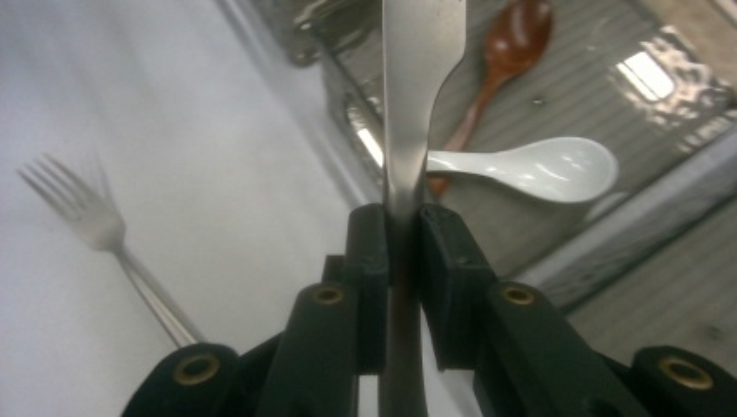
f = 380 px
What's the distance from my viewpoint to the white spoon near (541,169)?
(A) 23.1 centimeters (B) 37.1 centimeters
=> A
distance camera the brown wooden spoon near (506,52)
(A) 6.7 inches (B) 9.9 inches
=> B
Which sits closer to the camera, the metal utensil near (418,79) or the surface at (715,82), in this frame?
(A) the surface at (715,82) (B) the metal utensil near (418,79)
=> B
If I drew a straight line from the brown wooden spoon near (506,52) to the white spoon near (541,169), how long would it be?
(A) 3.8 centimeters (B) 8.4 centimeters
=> B
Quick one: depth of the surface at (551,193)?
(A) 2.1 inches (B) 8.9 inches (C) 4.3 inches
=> B
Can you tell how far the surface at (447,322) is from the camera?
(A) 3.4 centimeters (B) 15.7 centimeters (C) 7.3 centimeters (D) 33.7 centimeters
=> C
